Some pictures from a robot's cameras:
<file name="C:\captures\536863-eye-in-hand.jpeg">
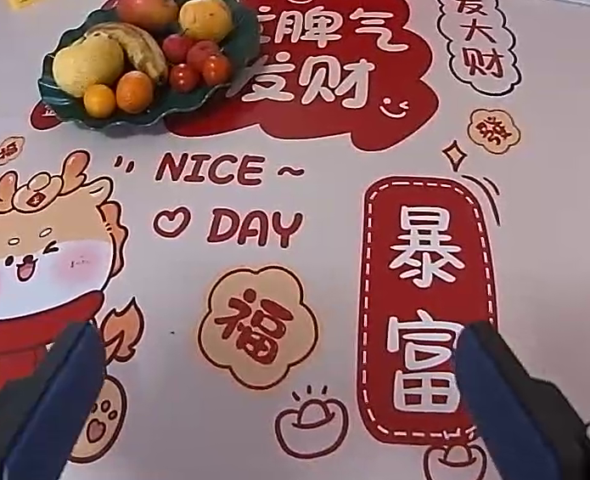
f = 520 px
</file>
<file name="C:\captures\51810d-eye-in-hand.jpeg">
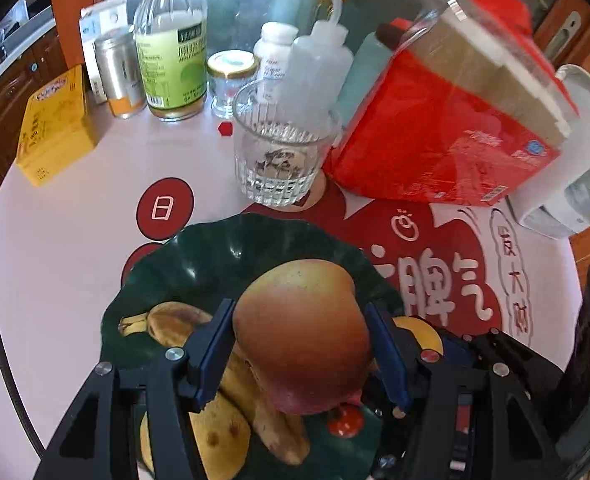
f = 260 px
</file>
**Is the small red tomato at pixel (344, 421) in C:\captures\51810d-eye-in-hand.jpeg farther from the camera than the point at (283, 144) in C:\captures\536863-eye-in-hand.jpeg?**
Nope

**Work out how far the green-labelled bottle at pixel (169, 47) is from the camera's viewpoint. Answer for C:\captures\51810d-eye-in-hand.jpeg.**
16.3 centimetres

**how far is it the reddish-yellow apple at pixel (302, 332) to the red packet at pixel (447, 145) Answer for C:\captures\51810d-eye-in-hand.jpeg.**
18.1 centimetres

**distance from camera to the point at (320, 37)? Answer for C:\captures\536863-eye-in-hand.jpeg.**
52.6 centimetres

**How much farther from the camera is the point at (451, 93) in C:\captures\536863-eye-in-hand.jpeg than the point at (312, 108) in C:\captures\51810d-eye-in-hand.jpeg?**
25.2 centimetres

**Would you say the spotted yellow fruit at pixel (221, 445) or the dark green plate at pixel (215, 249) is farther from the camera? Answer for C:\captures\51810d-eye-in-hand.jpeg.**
The dark green plate

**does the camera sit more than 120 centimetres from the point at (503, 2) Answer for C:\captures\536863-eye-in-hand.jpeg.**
Nope

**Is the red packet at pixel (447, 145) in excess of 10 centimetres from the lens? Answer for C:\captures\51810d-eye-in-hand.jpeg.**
Yep

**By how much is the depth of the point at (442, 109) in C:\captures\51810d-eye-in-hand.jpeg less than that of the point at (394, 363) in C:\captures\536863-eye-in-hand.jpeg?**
19.1 centimetres

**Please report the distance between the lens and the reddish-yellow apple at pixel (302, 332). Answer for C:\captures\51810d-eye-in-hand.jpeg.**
9.1 centimetres

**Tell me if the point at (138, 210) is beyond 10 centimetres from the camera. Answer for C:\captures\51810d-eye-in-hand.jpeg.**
Yep

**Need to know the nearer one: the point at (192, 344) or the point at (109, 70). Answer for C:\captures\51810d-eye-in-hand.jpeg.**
The point at (192, 344)

